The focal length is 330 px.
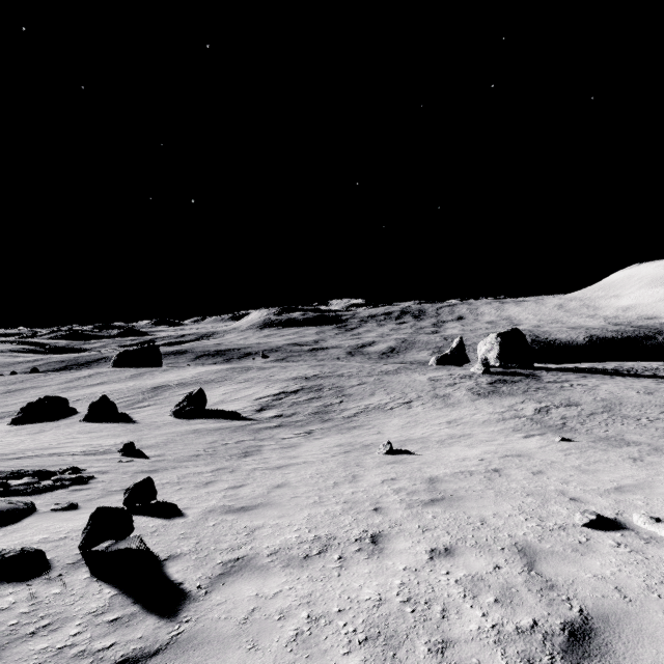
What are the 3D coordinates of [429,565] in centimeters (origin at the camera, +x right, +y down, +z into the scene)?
(131, 315, 447)

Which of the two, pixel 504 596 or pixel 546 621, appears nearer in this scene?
pixel 546 621

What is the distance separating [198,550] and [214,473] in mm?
5760

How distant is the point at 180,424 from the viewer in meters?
23.3

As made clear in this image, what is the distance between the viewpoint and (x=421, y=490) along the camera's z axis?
8078 mm

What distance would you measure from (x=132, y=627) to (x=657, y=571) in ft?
20.2

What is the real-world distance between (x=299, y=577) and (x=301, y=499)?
11.1 ft

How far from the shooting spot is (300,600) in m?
3.81

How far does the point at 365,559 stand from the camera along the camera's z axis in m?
4.72

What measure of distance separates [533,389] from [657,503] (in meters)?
24.6

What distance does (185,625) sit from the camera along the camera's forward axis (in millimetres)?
3455

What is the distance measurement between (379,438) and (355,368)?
1378 inches

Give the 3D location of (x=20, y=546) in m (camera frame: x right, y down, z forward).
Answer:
(-4.79, 3.29, 5.10)

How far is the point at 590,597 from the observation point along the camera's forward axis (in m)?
3.66

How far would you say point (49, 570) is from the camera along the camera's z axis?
444 centimetres

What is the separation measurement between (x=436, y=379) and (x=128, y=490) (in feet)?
112

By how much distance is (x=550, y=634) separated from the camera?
3115 mm

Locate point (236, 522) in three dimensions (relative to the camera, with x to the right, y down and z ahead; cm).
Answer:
(-183, 363, 633)

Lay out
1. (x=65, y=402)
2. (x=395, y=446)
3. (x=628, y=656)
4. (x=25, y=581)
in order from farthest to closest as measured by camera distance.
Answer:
(x=65, y=402)
(x=395, y=446)
(x=25, y=581)
(x=628, y=656)

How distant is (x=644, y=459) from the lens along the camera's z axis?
31.8 feet

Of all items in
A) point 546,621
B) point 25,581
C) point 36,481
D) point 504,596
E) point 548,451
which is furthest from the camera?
point 548,451

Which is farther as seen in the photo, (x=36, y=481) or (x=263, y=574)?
(x=36, y=481)

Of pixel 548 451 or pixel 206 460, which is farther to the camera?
pixel 206 460
